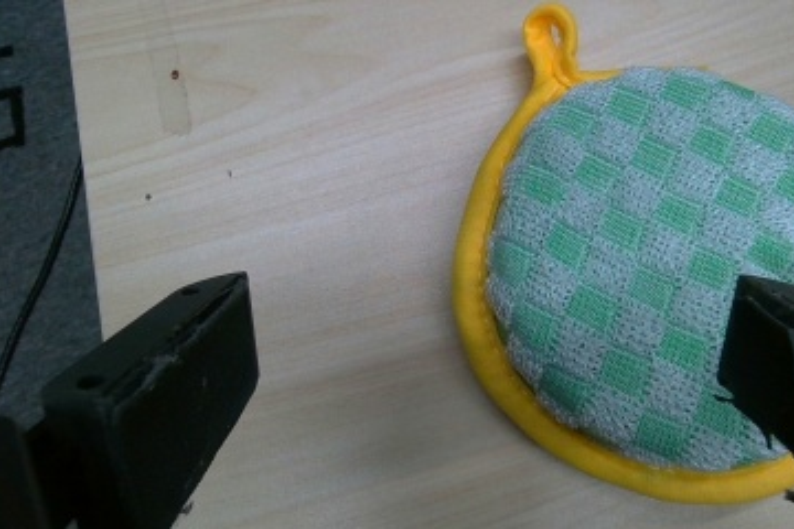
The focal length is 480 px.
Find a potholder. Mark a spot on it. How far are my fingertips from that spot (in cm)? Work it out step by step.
Where the fingertips would meet: pixel (484, 296), depth ≈ 11.4 cm
Potholder: pixel (662, 186), depth ≈ 12.9 cm
Ahead = object depth - fingertip depth = 12.9 - 11.4 = 1.5 cm
Right of the fingertips ≈ 5.0 cm
Down from the fingertips ≈ -2.9 cm
Distance = √(ahead² + right² + down²) = √(1.5² + 5.0² + (-2.9)²) = 6.0 cm
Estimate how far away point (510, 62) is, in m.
0.170
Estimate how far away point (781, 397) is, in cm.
7.5
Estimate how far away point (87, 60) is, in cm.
16.9
